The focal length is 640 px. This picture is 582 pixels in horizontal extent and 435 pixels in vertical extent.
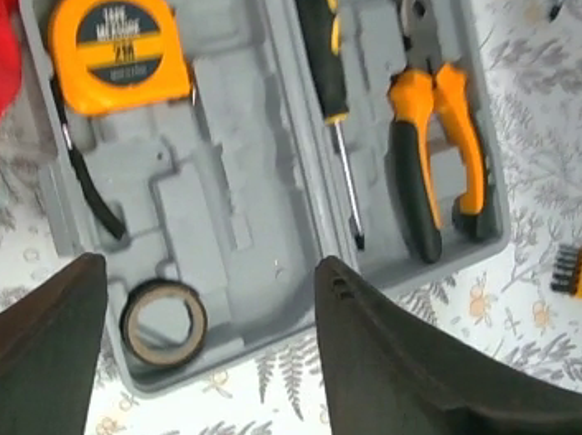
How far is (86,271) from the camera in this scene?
0.13 meters

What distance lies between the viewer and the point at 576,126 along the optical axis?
460mm

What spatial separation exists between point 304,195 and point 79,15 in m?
0.14

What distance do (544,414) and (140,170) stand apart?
259 millimetres

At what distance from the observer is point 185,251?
310 mm

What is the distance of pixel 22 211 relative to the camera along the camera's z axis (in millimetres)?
288

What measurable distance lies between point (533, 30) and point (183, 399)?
12.72 inches

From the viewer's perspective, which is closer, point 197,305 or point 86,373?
point 86,373

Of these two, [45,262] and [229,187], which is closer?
[45,262]

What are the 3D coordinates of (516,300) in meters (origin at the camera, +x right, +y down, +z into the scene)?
(0.148, 0.055, 0.444)

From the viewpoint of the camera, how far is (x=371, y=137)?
36.6 centimetres

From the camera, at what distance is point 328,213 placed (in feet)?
1.13

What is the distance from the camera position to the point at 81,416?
12.5 centimetres

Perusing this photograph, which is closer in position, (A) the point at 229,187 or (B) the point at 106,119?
(B) the point at 106,119

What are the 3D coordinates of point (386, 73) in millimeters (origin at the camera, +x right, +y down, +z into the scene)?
(52, -80, 359)

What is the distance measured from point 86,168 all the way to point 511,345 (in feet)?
1.00

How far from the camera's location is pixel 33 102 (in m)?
0.29

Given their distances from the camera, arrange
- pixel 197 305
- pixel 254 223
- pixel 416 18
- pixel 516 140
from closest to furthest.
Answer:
pixel 197 305
pixel 254 223
pixel 416 18
pixel 516 140

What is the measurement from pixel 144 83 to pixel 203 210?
68 millimetres

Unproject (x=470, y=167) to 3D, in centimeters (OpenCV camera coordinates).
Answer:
(10.4, -3.0, 38.8)

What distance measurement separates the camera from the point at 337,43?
1.107 ft

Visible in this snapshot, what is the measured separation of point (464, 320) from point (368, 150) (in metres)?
0.14

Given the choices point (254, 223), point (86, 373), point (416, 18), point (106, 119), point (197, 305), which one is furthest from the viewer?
point (416, 18)
